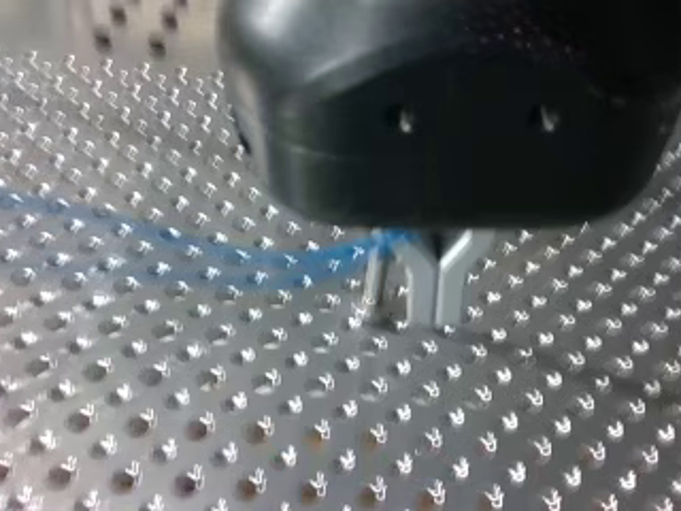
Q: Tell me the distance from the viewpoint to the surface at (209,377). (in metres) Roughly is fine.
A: 0.24 metres
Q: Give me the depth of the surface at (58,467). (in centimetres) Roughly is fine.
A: 22 centimetres
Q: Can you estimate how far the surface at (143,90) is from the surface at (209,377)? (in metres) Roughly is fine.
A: 0.18 metres
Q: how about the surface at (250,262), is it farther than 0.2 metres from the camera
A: yes
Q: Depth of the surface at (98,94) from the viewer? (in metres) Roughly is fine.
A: 0.35 metres
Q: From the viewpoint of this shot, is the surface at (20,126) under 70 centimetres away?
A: yes
